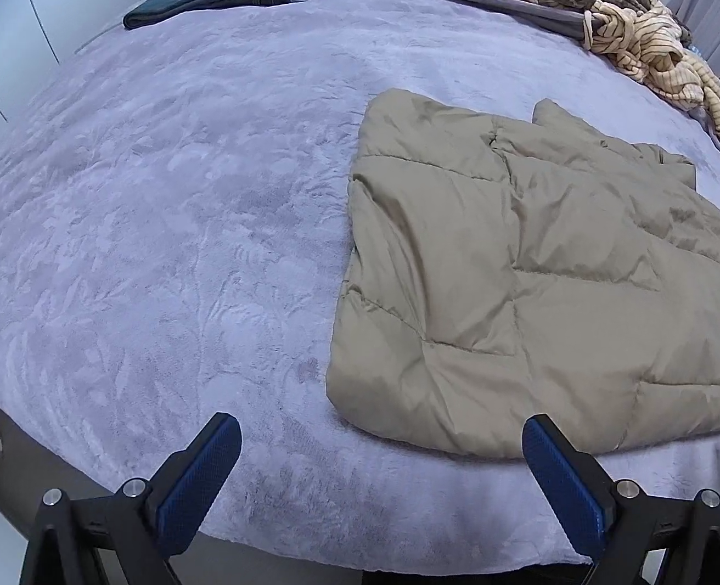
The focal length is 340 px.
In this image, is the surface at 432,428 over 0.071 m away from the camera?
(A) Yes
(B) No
A
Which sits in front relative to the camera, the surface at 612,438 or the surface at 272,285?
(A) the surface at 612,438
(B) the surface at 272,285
A
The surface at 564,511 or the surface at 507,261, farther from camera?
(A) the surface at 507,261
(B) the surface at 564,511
A
